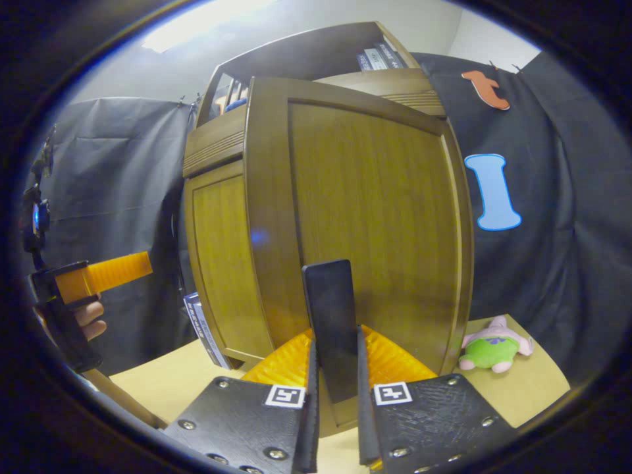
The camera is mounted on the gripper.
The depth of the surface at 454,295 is 24.5 cm.
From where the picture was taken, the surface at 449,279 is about 23.7 cm away.
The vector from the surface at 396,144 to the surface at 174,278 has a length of 96.8 cm.
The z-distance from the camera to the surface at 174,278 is 76.6 cm.
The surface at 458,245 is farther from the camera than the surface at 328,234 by 6.9 cm.
